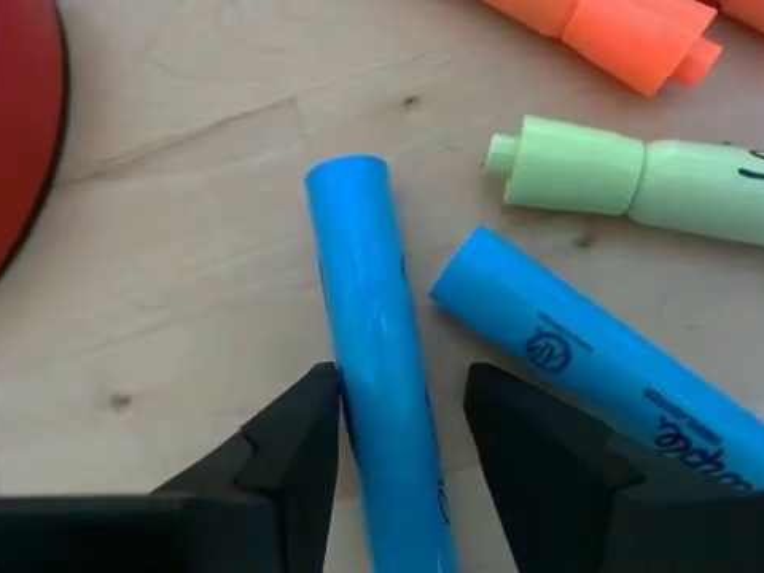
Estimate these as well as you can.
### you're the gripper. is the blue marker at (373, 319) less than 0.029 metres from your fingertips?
yes

